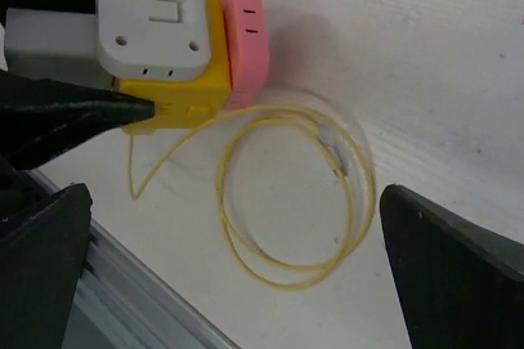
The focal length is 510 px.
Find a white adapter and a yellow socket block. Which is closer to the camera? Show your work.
White adapter: pixel (153, 31), depth ≈ 24.5 cm
Yellow socket block: pixel (184, 103), depth ≈ 27.4 cm
Comparison: 24.5 < 27.4
Closer to the camera: white adapter
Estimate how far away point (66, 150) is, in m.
0.271
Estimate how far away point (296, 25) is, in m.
0.323
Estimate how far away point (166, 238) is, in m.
0.414
